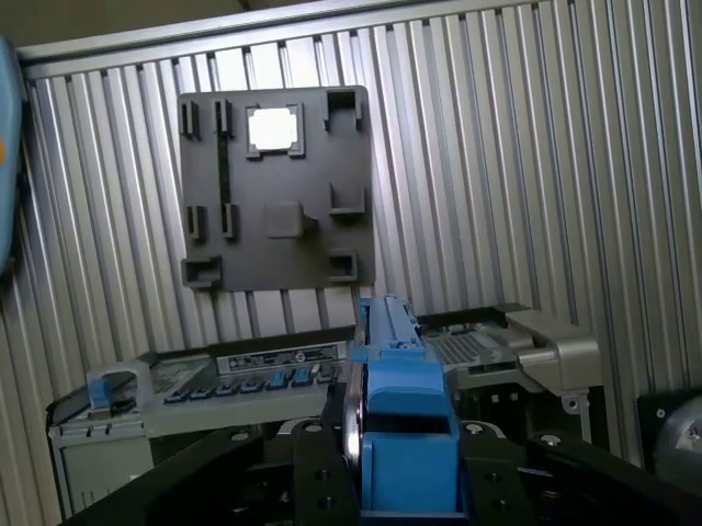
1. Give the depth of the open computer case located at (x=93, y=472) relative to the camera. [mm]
324 millimeters
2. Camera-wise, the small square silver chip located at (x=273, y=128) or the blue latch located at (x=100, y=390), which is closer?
The blue latch
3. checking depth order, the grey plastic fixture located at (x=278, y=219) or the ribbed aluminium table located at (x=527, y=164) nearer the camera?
The grey plastic fixture
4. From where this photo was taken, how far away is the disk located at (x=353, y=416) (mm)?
117 millimeters
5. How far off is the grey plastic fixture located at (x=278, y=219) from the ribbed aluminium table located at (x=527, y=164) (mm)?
293 millimeters
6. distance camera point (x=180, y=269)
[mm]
477 millimeters
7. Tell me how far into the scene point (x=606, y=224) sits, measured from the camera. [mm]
474 millimeters
